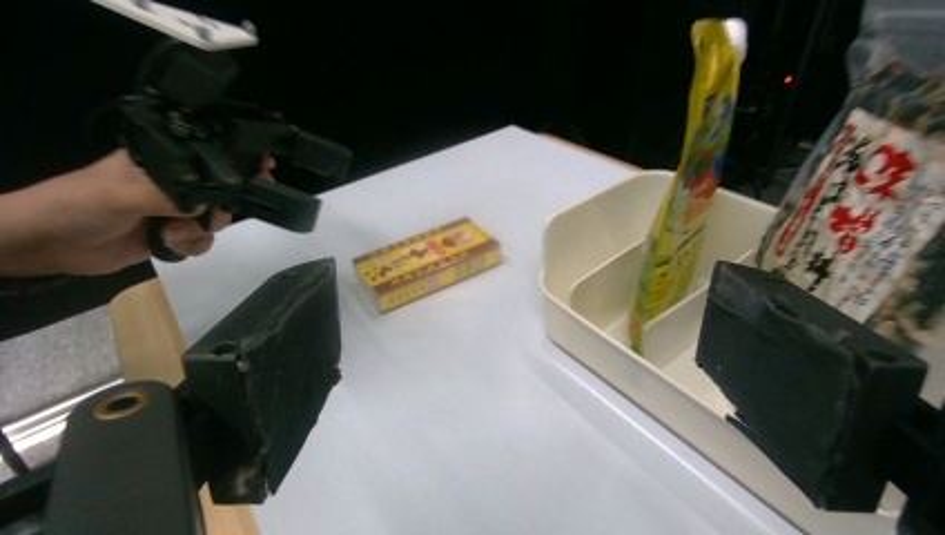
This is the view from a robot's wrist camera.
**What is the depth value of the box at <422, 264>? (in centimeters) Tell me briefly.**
The distance between the lens and the box at <422, 264> is 41.3 cm.

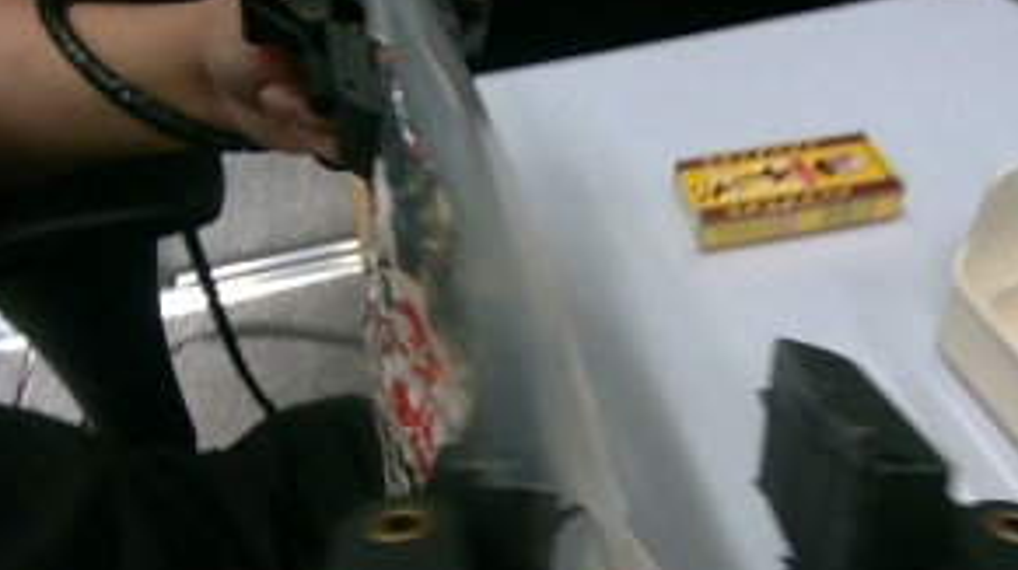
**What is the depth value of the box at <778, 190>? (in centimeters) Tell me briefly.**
The distance between the lens and the box at <778, 190> is 43.1 cm.

